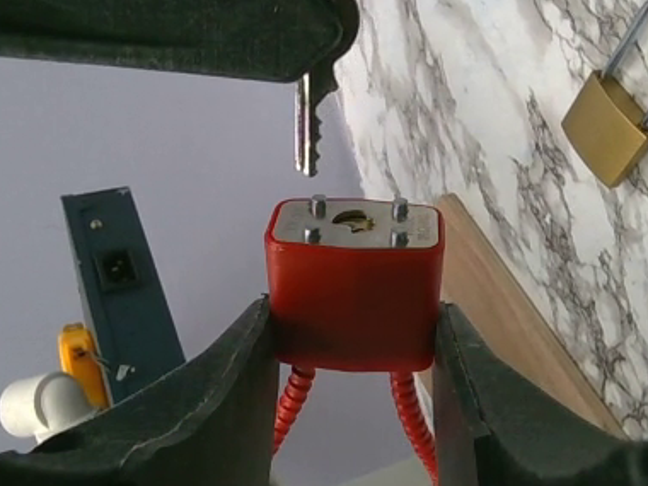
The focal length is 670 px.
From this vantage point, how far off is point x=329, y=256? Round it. 5 inches
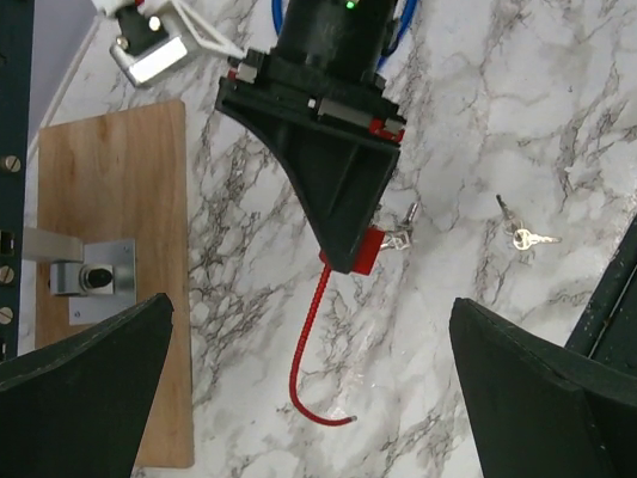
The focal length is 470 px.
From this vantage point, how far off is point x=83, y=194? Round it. 24 inches
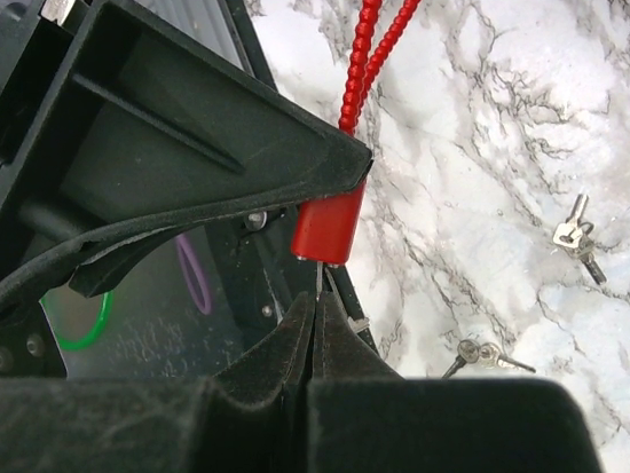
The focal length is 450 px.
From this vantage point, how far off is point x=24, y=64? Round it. 5 inches
